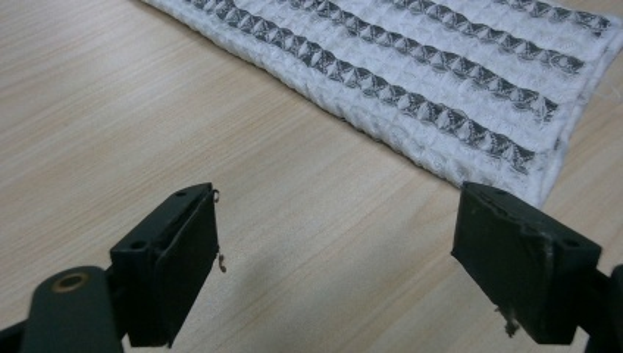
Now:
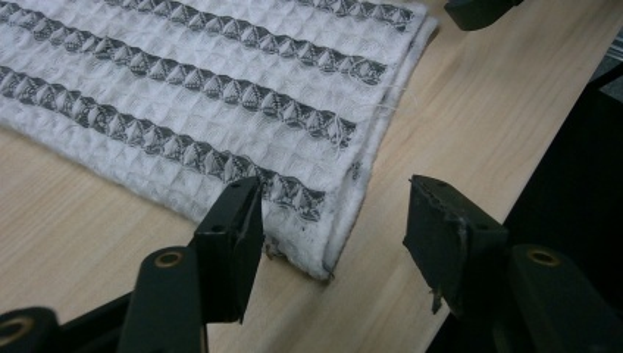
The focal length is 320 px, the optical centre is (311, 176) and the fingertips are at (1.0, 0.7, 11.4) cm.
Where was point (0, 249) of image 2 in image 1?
[235, 146]
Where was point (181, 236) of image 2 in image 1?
[390, 168]
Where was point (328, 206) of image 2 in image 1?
[538, 164]
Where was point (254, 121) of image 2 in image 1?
[464, 86]
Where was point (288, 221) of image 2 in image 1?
[502, 168]
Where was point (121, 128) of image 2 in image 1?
[337, 72]
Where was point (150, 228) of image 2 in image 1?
[363, 155]
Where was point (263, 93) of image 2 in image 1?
[469, 66]
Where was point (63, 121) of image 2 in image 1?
[291, 58]
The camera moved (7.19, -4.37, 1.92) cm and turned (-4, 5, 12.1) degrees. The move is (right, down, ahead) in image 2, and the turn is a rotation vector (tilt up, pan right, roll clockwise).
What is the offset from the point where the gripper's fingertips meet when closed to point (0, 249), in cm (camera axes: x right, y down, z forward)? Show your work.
Match in image 1: (235, 146)
Lens distortion: small
With the camera's turn undone = (235, 146) rotated by (4, -5, -12.1) degrees = (197, 143)
Parallax in x = 197 - 0 = 197 px
Pixels from centre = 197 - 311 = -114 px
Depth = (focal length * move right - pixels from centre * move ahead) / parallax = (320 * 7.19 - (-114) * 1.92) / 197 = (2300.8 - (-218.88)) / 197 = 2519.68 / 197 = 12.8 cm
Right of the camera = (x - centre x) * depth / focal length = (0 - 311) * 12.8 / 320 = -12.4 cm
Down from the camera = (y - centre y) * depth / focal length = (249 - 176) * 12.8 / 320 = 2.9 cm
From the fingertips = (right, down, depth) - fingertips = (-12.4, 2.9, 12.8) - (1.0, 0.7, 11.4) = (-13.4, 2.2, 1.4) cm
If I closed now, would that point be between the fingertips? no
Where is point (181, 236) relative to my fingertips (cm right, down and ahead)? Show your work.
Match in image 1: (390, 168)
Lens distortion: small
With the camera's turn undone = (390, 168) rotated by (4, -5, -12.1) degrees = (356, 133)
Parallax in x = 356 - 181 = 175 px
Pixels from centre = 356 - 311 = 45 px
Depth = (focal length * move right - pixels from centre * move ahead) / parallax = (320 * 7.19 - 45 * 1.92) / 175 = (2300.8 - 86.4) / 175 = 2214.4 / 175 = 12.7 cm
Right of the camera = (x - centre x) * depth / focal length = (181 - 311) * 12.7 / 320 = -5.2 cm
Down from the camera = (y - centre y) * depth / focal length = (236 - 176) * 12.7 / 320 = 2.4 cm
From the fingertips = (right, down, depth) - fingertips = (-5.2, 2.4, 12.7) - (1.0, 0.7, 11.4) = (-6.2, 1.7, 1.3) cm
If I closed now, would that point be between the fingertips? no
